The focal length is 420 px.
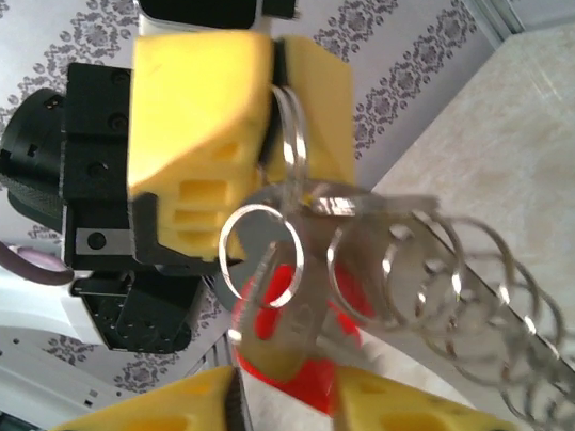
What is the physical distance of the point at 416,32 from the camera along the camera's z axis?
2.376 feet

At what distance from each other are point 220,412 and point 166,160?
4.6 cm

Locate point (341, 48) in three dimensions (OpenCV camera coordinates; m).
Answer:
(0.090, -0.276, 0.702)

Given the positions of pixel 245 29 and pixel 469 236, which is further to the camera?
pixel 469 236

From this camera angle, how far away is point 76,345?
720 mm

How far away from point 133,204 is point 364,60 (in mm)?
697

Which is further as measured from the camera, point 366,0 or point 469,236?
point 366,0

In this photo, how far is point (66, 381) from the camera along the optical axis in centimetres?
40.2

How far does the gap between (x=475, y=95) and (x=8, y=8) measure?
2.276 feet

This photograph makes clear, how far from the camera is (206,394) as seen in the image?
75 millimetres

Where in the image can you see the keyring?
(475,289)

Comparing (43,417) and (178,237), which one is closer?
(178,237)

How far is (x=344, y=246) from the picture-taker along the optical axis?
8.3 cm

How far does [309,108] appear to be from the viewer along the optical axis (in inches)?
3.08

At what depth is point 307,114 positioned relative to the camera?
78 millimetres

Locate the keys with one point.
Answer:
(287,326)

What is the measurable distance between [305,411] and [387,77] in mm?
552

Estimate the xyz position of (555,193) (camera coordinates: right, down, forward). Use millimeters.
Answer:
(271, -22, 424)

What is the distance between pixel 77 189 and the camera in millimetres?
136
